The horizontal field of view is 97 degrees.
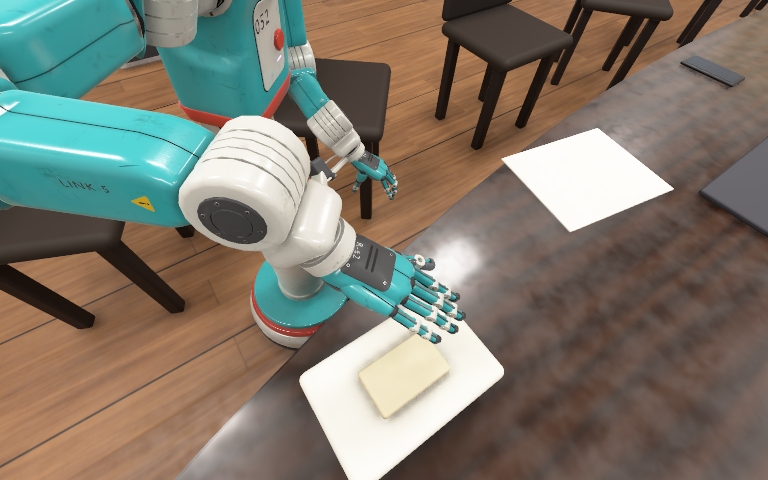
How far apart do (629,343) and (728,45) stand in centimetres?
112.3

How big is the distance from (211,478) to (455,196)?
146.7 cm

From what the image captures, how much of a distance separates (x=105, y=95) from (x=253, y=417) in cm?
246.2

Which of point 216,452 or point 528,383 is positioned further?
point 528,383

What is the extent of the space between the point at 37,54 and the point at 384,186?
1.599 feet

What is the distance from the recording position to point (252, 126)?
0.186 meters

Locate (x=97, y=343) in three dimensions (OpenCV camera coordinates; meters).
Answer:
(-1.009, 0.365, 1.196)

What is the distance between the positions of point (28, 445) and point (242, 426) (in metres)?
1.159

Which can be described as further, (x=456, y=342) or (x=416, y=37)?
(x=416, y=37)

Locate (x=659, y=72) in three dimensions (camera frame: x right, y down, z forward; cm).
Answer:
(73.3, -44.6, 90.3)

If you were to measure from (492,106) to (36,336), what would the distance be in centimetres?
205.4

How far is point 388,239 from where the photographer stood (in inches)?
58.77

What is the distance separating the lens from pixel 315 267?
22.1 centimetres

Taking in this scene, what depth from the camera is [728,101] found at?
2.736 feet

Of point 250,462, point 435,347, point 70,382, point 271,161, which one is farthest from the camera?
point 70,382

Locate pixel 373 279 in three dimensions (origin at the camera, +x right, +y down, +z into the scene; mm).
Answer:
(-7, 28, 240)

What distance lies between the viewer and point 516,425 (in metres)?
0.412

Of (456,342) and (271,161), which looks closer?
(271,161)

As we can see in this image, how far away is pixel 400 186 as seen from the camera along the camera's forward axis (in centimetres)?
167.9

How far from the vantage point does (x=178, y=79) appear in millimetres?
496

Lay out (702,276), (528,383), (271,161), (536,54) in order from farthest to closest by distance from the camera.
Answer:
(536,54), (702,276), (528,383), (271,161)

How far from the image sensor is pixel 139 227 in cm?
148.6

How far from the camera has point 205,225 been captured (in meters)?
0.182
